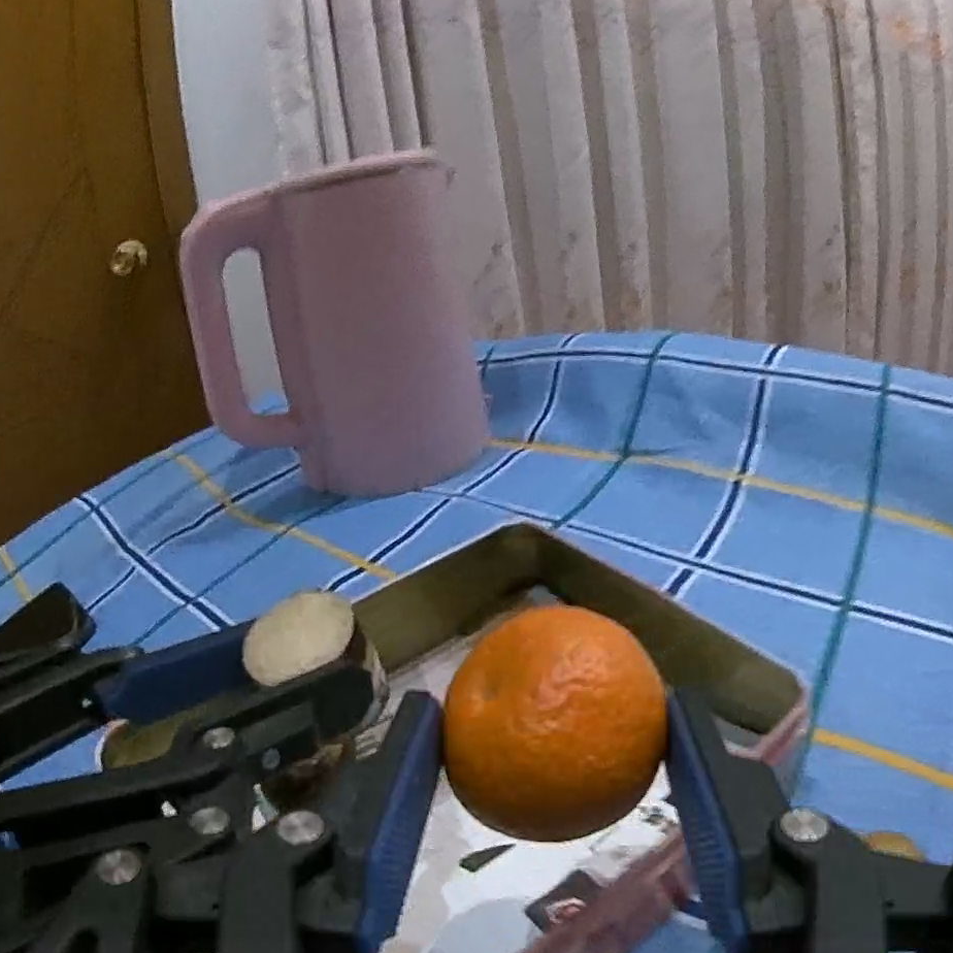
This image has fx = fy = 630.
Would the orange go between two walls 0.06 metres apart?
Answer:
Yes.
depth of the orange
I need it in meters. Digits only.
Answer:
0.101
